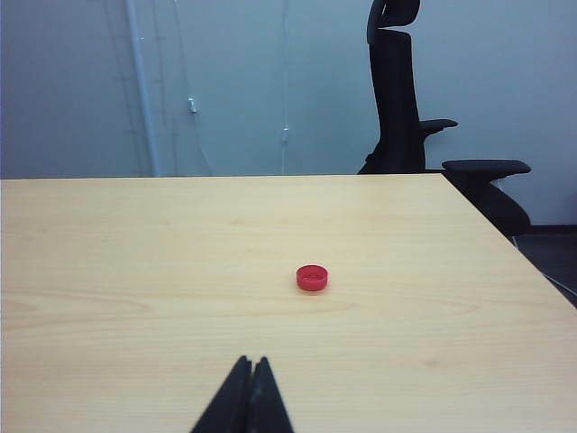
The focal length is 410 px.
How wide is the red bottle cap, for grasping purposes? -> Around 3.3 cm
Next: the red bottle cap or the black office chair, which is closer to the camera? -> The red bottle cap
